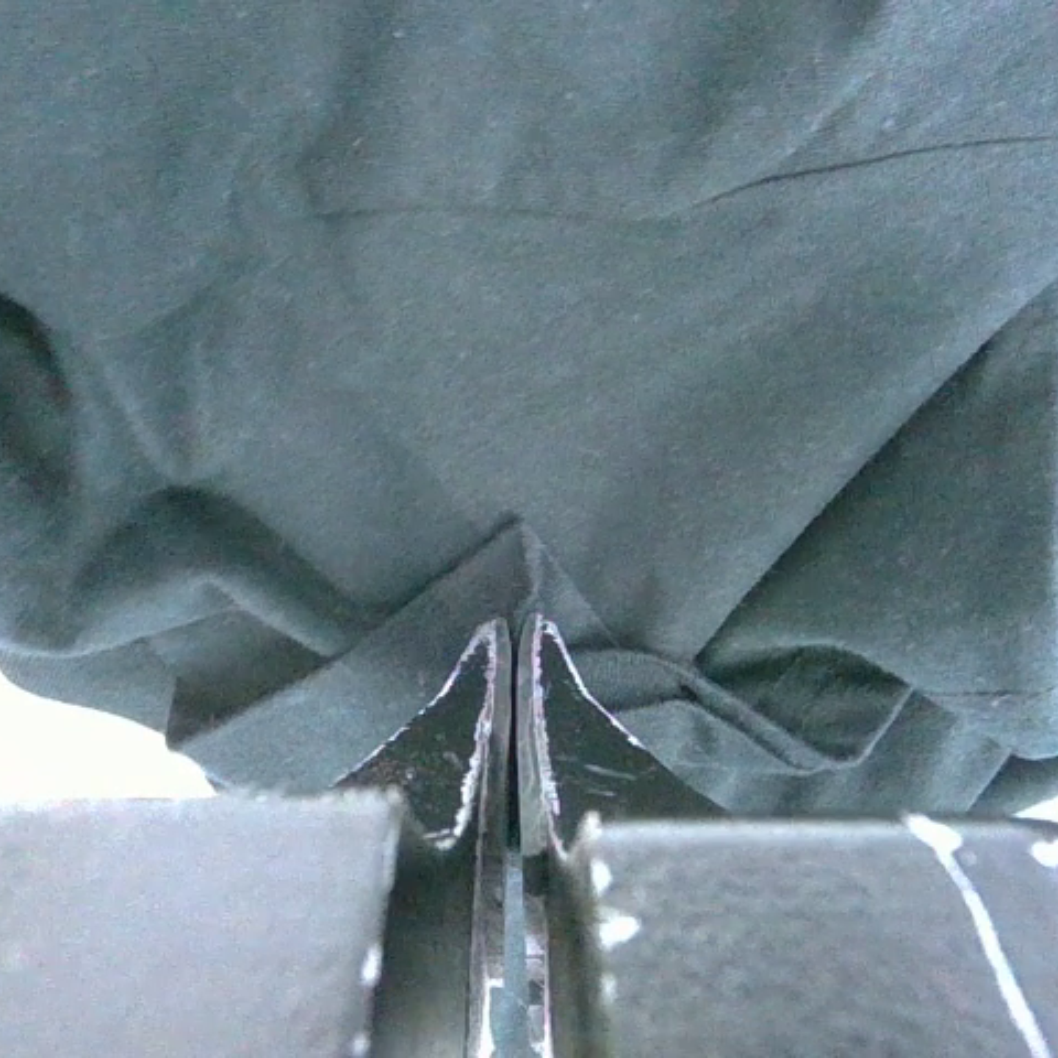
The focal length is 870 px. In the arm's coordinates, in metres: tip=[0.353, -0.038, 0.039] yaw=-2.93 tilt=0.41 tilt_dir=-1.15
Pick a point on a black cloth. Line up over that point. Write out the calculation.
Black cloth: at (265, 347)
Spot straight below the gripper: (523, 600)
Gap right in the image ≈ -0.042 m
Gap up in the image ≈ 0.048 m
Image right, in the arm's axes = (cos(yaw), sin(yaw)) = (cos(-2.93), sin(-2.93)) = (-0.978, -0.210)
Image up, in the arm's axes = (-sin(yaw), cos(yaw)) = (0.210, -0.978)
Move = gap right × image right + gap up × image up = -0.042 × (-0.978, -0.210) + 0.048 × (0.210, -0.978) = (0.051, -0.038) m
New position = tip + move = (0.353, -0.038) + (0.051, -0.038) = (0.404, -0.076) m
Distance to move = √(0.051² + (-0.038)²) = 0.064 m
Already lined up (within 0.02 m)? 0.064 ≥ 0.02, so no
